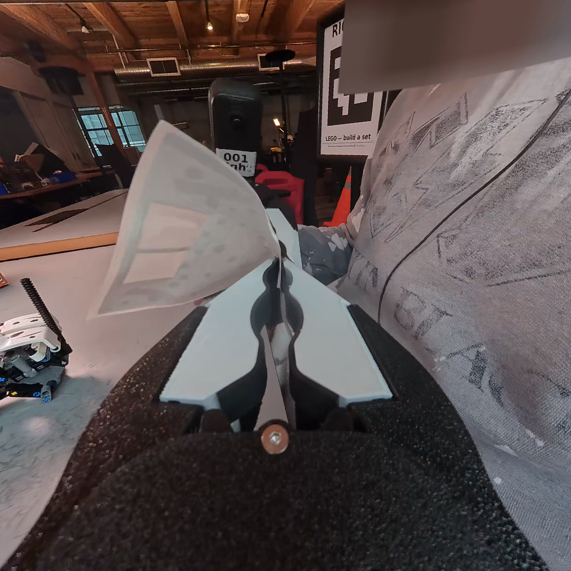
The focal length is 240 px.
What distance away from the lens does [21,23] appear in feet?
12.740

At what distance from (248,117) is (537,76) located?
0.630ft

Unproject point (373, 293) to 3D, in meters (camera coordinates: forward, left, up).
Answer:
(0.221, -0.082, -0.007)

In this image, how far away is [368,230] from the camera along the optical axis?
0.830ft

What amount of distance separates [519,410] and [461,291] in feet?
0.217

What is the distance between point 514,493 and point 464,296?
107mm

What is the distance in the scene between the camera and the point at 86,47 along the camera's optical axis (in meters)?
4.781

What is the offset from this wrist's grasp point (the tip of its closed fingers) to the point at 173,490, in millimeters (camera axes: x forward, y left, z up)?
(-108, 21, -52)

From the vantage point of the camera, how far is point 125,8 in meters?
4.254

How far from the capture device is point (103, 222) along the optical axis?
0.770 metres

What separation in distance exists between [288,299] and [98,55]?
772.6cm

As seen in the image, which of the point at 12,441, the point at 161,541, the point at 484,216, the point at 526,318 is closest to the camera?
the point at 161,541

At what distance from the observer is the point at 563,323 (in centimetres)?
10.6

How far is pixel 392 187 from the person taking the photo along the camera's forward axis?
0.229 metres

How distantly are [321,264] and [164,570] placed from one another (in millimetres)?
316

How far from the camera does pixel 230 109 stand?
7.89 inches

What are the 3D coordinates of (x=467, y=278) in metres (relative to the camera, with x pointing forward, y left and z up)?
(0.143, -0.108, 0.004)

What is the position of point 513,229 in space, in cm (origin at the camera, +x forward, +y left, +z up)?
(12.6, -12.0, 3.0)

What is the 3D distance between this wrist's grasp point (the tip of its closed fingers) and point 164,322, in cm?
26.5

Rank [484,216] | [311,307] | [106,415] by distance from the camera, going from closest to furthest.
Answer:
[106,415] < [311,307] < [484,216]

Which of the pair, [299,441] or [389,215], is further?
[389,215]

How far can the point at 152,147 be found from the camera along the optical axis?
0.285 feet

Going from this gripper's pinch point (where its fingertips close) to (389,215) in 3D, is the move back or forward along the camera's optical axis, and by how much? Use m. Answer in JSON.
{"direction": "forward", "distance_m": 0.068}

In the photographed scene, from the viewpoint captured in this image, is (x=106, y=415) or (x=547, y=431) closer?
(x=106, y=415)

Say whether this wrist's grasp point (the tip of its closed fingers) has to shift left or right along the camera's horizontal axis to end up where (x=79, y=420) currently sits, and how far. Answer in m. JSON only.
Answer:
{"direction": "left", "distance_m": 0.192}

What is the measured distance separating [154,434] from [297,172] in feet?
4.370

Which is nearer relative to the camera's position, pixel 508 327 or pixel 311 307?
pixel 311 307
